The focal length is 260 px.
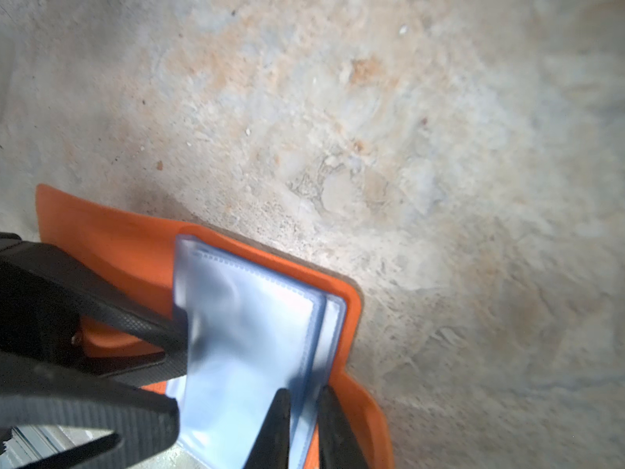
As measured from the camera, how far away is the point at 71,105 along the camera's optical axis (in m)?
0.13

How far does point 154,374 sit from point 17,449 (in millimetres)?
272

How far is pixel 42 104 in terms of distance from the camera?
5.46 inches

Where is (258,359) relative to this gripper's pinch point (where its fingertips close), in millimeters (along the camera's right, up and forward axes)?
(-15, 12, 6)

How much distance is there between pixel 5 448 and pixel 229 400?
0.31 metres

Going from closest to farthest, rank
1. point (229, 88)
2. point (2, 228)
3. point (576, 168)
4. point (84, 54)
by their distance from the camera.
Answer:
1. point (576, 168)
2. point (229, 88)
3. point (84, 54)
4. point (2, 228)

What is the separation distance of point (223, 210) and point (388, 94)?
0.07 meters

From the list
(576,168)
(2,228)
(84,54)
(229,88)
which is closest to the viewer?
(576,168)

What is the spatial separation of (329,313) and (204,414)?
0.08m

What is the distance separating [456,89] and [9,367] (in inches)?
5.12

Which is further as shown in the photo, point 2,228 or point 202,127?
point 2,228

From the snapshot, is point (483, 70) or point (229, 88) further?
point (229, 88)

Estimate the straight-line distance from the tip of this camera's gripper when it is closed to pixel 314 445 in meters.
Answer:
0.02

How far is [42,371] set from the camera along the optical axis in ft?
0.21

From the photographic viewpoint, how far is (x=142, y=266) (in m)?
0.11

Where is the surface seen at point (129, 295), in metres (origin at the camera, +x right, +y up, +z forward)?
(-0.081, -0.025, 0.110)

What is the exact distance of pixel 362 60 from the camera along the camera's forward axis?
0.08 m

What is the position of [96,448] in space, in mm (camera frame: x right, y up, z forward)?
(-64, -59, 71)

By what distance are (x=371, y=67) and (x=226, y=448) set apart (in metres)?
0.14

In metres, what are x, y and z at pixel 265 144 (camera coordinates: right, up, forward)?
(-0.017, 0.029, 0.092)

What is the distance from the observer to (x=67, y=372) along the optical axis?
0.07 meters

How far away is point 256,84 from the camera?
9.1cm

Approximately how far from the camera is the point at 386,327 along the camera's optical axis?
84 millimetres

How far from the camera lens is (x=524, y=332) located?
7.1 cm

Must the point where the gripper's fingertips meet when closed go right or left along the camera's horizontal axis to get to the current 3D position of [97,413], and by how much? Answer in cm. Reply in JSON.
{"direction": "left", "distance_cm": 5.2}

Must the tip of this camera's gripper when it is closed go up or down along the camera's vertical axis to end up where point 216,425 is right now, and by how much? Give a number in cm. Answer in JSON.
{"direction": "down", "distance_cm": 2.2}
